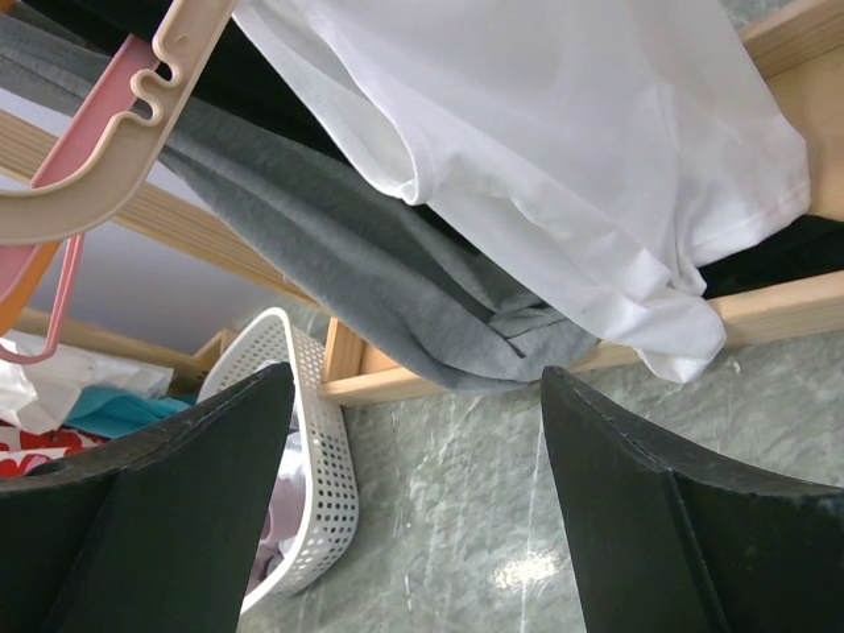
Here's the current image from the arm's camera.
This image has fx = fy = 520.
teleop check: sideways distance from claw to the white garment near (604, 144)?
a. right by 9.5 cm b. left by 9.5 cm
a
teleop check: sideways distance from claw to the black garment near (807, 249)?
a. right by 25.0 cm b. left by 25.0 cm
a
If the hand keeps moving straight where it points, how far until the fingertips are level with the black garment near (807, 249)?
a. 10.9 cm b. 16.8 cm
b
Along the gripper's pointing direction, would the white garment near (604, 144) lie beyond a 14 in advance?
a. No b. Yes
a
